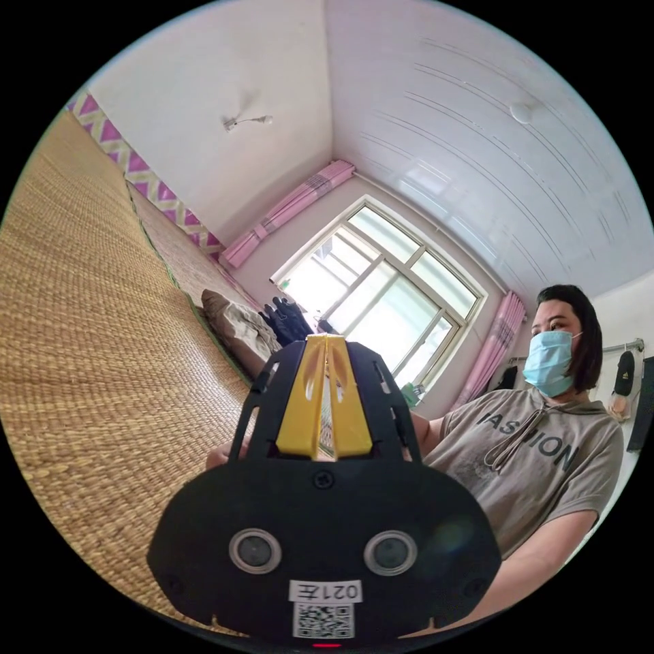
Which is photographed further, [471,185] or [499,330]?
[499,330]

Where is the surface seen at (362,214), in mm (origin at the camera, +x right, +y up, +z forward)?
(535, 1843, 2657)

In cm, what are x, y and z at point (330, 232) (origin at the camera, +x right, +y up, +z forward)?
(2.2, 145.8, 258.4)

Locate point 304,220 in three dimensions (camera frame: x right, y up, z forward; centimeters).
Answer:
(-33.7, 160.2, 246.3)

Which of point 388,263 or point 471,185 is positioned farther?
point 388,263

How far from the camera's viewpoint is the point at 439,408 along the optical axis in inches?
85.98

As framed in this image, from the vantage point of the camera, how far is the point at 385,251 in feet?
8.39

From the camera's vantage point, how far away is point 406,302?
2512mm

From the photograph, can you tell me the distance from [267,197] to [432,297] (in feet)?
8.97

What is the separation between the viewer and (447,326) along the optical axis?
2.47 m

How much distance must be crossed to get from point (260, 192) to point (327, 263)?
1.38m

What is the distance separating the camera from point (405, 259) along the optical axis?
2.57m

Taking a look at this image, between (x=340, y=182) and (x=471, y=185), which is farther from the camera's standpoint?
(x=340, y=182)

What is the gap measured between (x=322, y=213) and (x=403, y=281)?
1516 millimetres

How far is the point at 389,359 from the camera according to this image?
2.42 m

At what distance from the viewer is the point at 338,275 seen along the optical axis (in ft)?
8.40

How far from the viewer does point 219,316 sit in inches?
16.99

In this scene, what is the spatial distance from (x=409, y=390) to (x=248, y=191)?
321.5 cm

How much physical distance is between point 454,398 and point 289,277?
277.6 cm

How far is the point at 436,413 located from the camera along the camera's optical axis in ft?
7.14

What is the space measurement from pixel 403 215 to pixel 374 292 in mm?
1320
